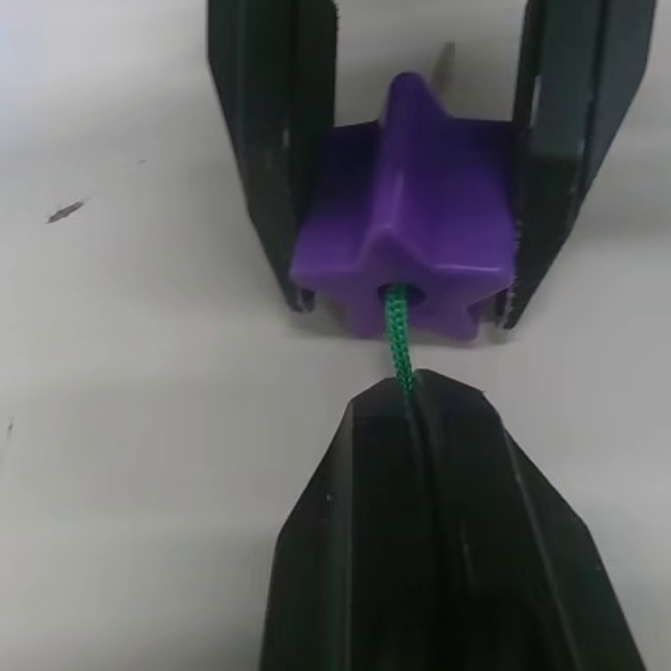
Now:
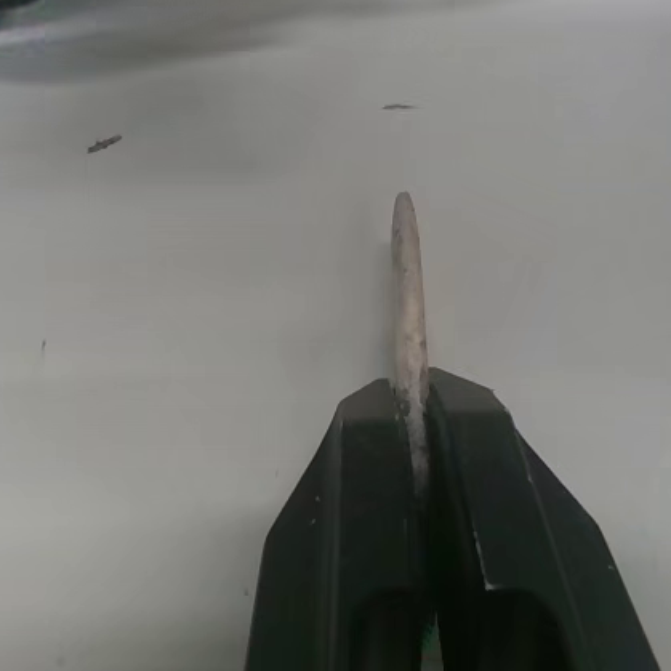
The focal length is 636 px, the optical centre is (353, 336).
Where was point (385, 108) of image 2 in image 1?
hidden
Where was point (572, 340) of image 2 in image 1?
[599, 439]
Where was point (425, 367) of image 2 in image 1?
moved
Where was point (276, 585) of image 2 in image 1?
on the gripper
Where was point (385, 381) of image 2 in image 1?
on the gripper
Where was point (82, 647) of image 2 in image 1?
out of view
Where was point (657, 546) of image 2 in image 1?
out of view
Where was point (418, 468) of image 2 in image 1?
on the gripper
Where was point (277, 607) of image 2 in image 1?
on the gripper
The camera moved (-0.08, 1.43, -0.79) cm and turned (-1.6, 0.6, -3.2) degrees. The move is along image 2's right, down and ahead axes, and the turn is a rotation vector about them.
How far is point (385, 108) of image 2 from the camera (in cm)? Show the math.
Match in image 1: hidden, so can't triangulate
Depth by eye ~ 13.0 cm
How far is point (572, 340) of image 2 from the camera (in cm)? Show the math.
Match in image 1: (599, 439)
Lens distortion: small
Corrected for the turn = (599, 439) rotated by (1.6, -0.6, 3.2) degrees = (585, 434)
Shift in y = 434 - 340 = 94 px
Pixels from centre = 434 - 336 = 98 px
Depth = (focal length * move down - pixels from centre * move ahead) / shift = (636 * 1.43 - 98 * (-0.79)) / 94 = (909.48 - (-77.42)) / 94 = 986.9 / 94 = 10.5 cm
